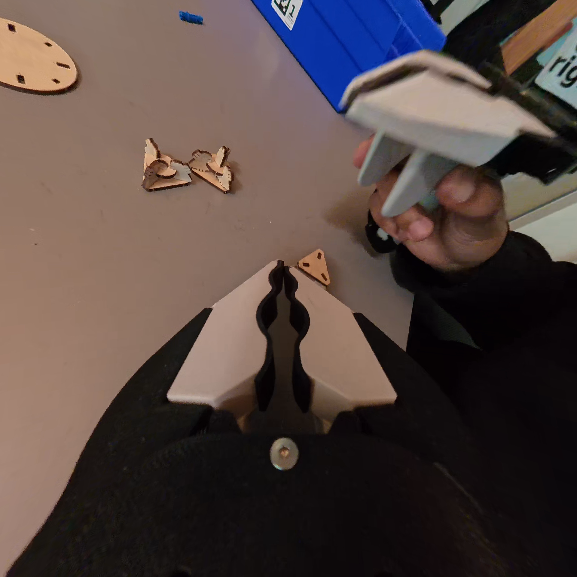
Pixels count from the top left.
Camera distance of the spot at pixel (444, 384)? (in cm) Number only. 22
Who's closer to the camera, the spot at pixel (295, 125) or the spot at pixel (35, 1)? spot at pixel (35, 1)
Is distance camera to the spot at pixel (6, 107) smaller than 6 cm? No.
